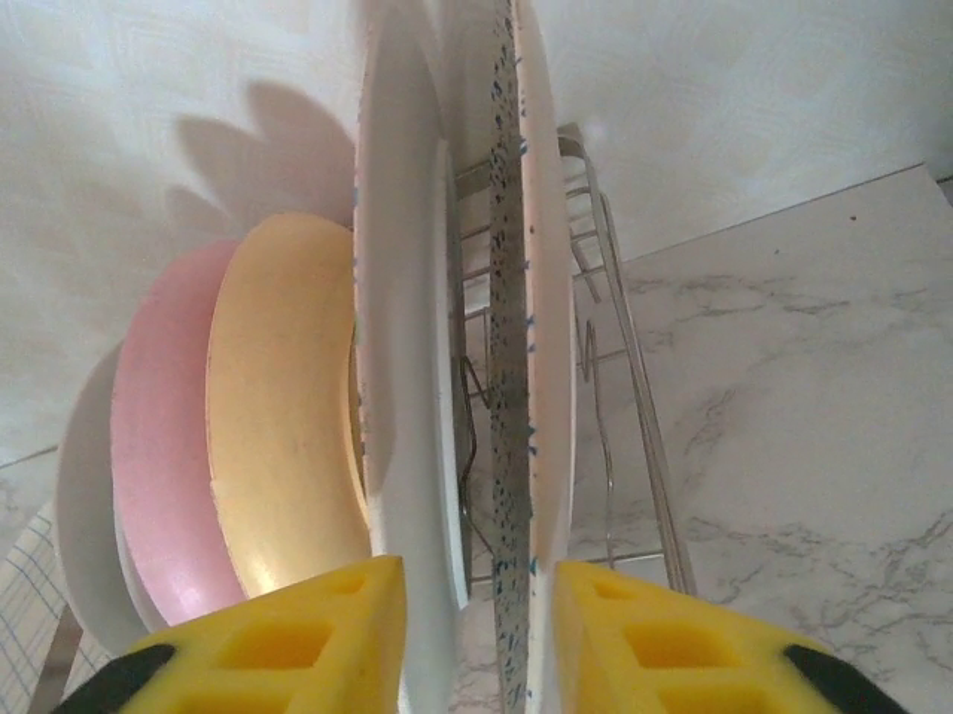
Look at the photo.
Taken left-right from the claw, the pink plate located at (160,452) is located 10.3cm to the left.
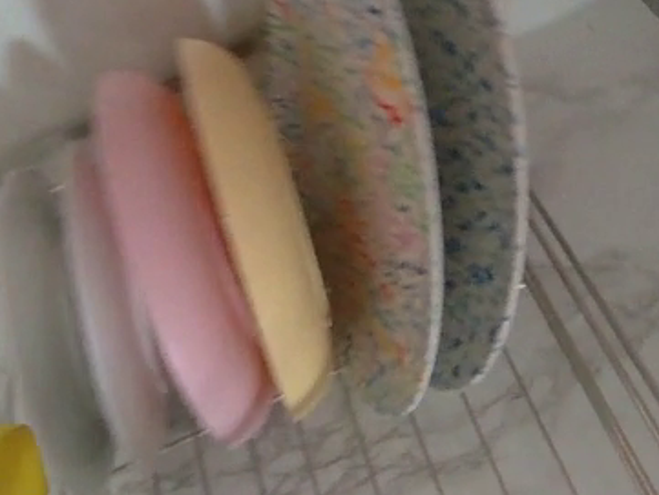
Taken left-right from the claw, the dish rack located at (541,492) is located 8.3cm to the right.
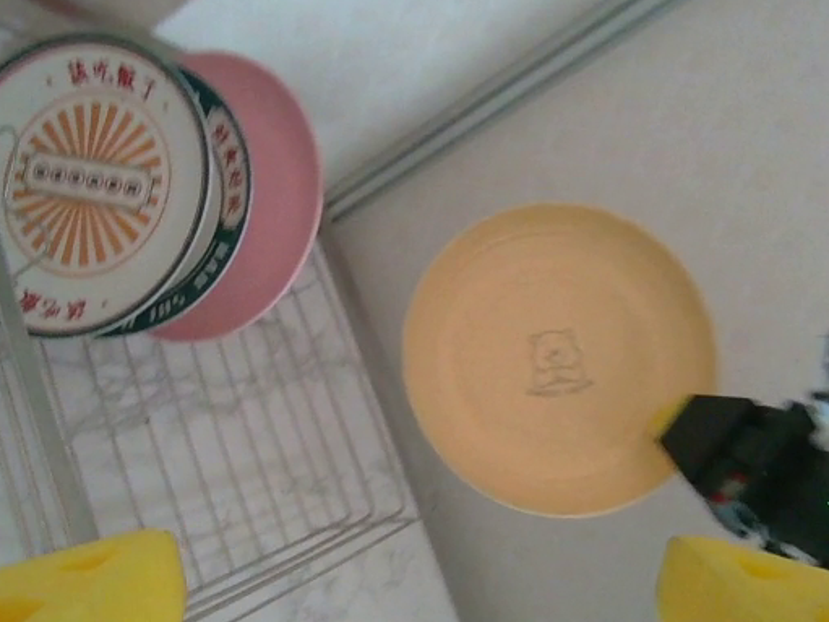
Taken left-right from the claw, the orange-yellow plate located at (558,327) is located 8.8cm to the right.
